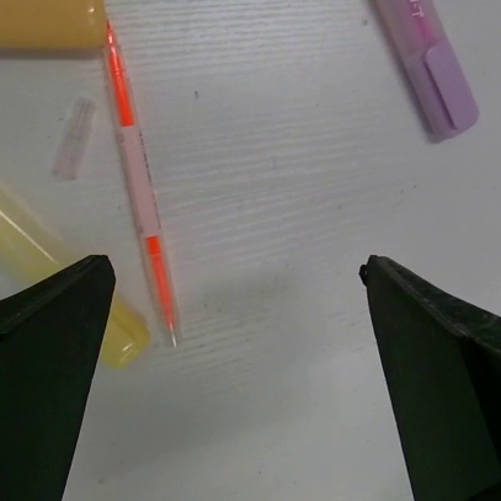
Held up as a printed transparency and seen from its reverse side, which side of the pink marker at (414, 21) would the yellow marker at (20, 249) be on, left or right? right
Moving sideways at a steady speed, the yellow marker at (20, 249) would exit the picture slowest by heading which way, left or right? right
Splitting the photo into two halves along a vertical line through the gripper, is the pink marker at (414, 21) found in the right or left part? right
